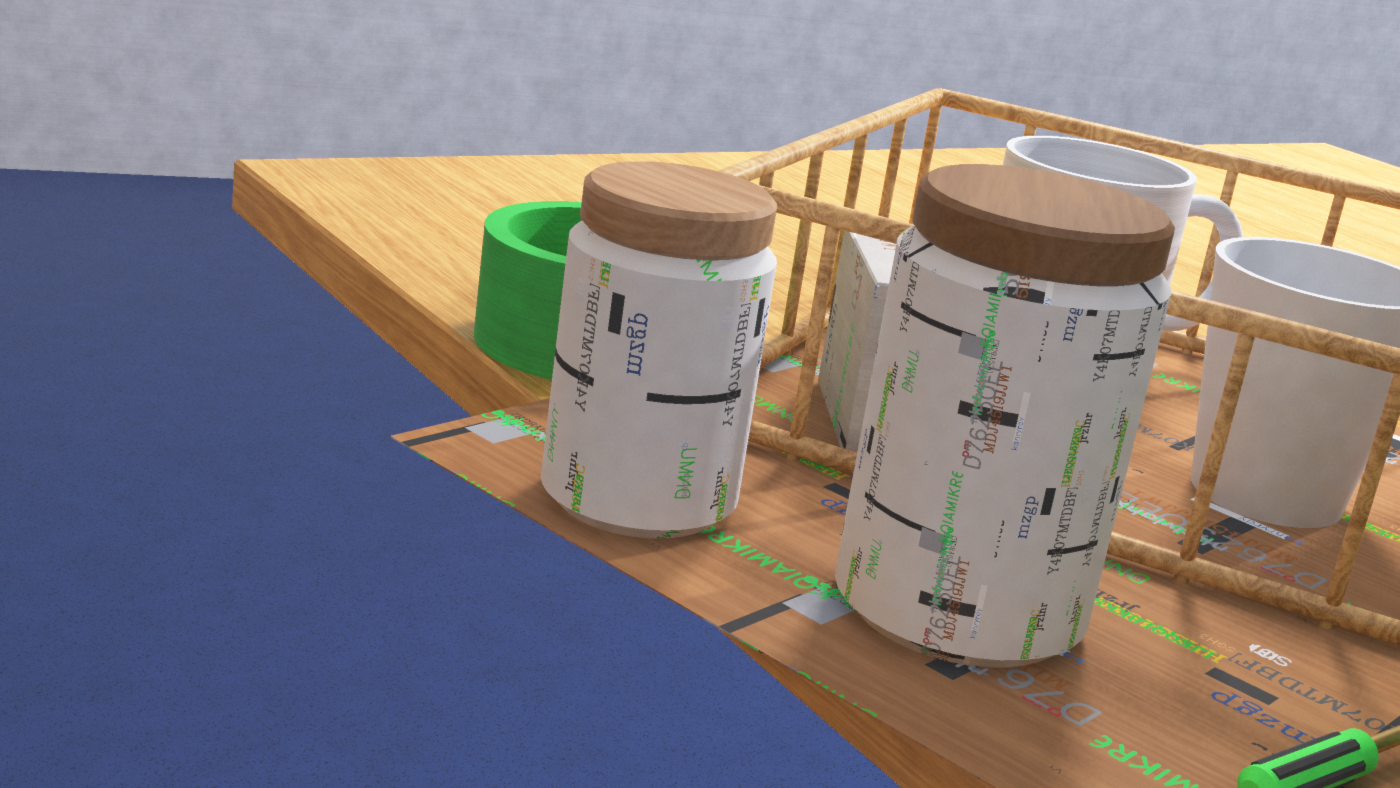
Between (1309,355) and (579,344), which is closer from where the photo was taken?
(579,344)

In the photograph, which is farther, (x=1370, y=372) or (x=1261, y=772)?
(x=1370, y=372)

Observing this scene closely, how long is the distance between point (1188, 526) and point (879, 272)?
143 millimetres

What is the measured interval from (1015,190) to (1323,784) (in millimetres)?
183

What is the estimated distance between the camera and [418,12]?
3.974 m

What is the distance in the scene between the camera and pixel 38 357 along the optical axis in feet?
9.391

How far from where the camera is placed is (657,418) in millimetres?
545

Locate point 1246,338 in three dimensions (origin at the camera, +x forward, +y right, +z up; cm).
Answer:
(56.0, 17.5, 1.8)

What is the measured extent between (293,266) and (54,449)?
984mm

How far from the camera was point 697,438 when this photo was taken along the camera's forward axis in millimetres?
551

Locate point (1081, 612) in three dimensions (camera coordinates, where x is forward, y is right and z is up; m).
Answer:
(0.521, 0.114, -0.065)

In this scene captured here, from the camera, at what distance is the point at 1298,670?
1.786 ft

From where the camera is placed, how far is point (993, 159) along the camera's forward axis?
3.879ft

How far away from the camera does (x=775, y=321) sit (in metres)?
0.794

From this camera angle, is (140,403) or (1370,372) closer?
(1370,372)

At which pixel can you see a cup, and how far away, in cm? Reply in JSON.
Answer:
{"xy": [1295, 392], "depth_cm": 62.7}

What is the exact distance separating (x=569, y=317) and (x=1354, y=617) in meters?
0.272

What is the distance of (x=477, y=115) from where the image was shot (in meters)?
4.113
